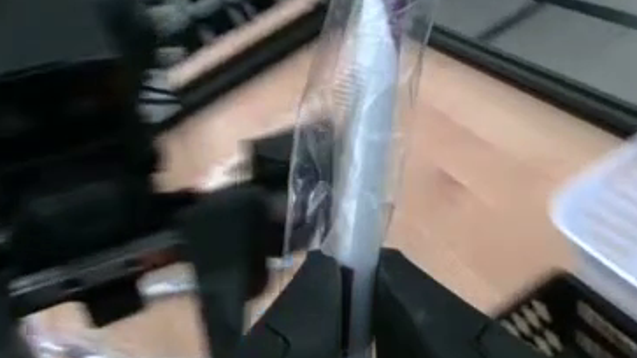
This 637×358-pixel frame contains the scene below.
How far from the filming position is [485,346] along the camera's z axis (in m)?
0.068

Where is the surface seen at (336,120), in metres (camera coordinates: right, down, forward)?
(0.003, -0.011, 0.104)

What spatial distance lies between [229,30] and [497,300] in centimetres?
219.5

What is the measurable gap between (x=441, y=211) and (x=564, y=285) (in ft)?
0.503

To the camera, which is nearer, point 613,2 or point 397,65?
point 397,65

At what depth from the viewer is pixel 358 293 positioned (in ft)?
0.320

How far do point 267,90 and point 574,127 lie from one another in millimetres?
379

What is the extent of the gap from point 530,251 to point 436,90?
0.235 m

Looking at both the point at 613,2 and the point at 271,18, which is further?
the point at 613,2

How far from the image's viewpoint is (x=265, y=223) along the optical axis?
184 millimetres

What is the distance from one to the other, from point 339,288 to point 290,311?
12 millimetres

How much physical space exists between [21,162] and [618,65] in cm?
198.3

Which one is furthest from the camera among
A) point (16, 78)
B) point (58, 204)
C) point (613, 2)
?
point (613, 2)

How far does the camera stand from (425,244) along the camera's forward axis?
43.6 centimetres

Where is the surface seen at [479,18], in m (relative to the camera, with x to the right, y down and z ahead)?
(0.666, -0.667, 2.372)

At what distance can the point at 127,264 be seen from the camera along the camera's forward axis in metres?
0.183

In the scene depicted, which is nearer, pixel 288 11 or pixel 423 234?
pixel 423 234

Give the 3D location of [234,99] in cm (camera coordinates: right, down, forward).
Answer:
(-11.1, -10.4, 73.7)

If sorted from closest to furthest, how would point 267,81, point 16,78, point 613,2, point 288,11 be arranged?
1. point 16,78
2. point 267,81
3. point 288,11
4. point 613,2

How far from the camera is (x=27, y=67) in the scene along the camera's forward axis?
5.46 inches

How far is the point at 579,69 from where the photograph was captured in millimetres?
1880

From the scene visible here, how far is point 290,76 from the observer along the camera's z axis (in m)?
0.726

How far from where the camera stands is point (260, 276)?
18.9cm
